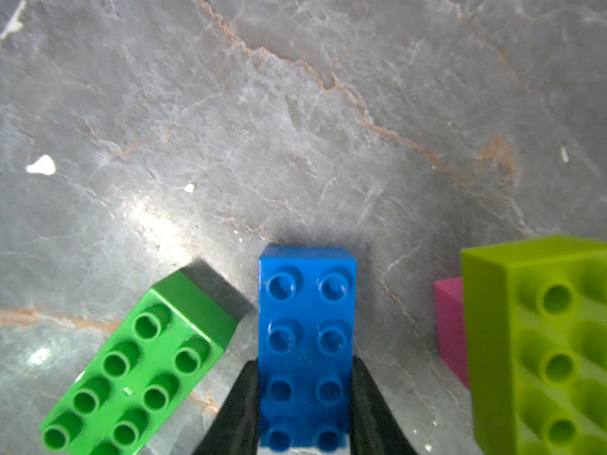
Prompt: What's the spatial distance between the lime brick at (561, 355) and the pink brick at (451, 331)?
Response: I'd say 0.034 m.

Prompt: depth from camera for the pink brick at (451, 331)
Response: Estimated at 0.094 m.

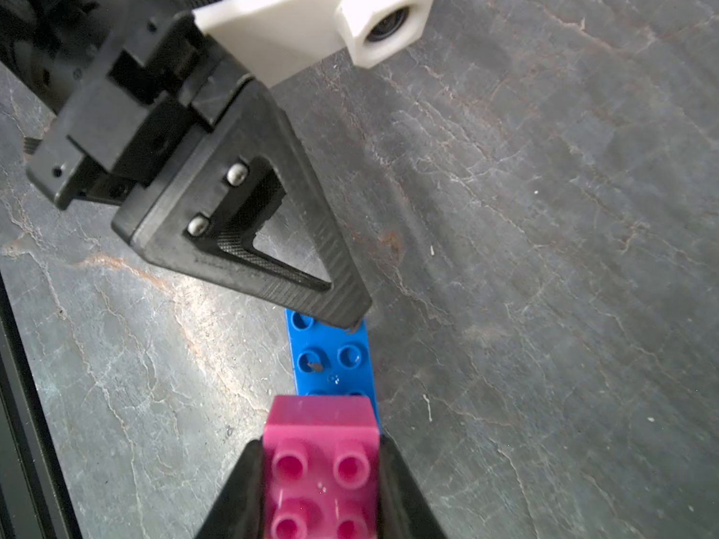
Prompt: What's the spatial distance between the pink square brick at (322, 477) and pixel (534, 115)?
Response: I'd say 0.231 m.

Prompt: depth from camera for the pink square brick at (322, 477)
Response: Estimated at 0.084 m.

